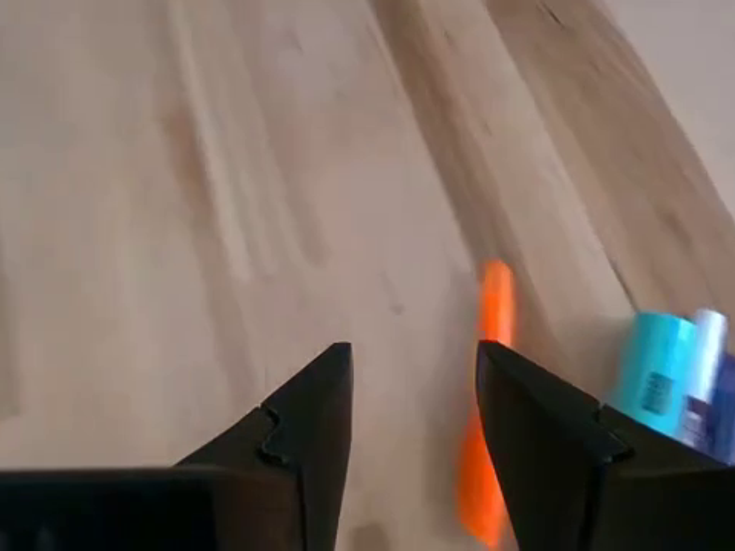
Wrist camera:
Operator: Fingertip proximity: the purple marker at (726, 406) or the teal marker at (657, 365)?
Robot: The teal marker.
Operator: Am I, at my fingertips, closer than 5 centimeters to the orange marker at (480, 481)? True or false?
Robot: false
